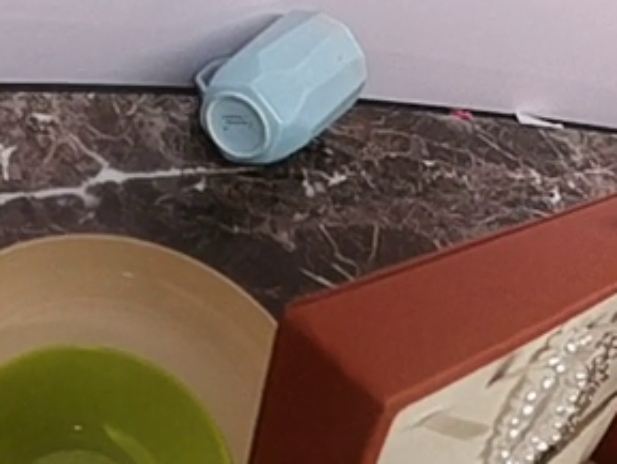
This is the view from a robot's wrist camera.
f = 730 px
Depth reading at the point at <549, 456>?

~26.1 cm

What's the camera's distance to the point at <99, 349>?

~29.0 cm

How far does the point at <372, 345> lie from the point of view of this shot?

~12.8 cm

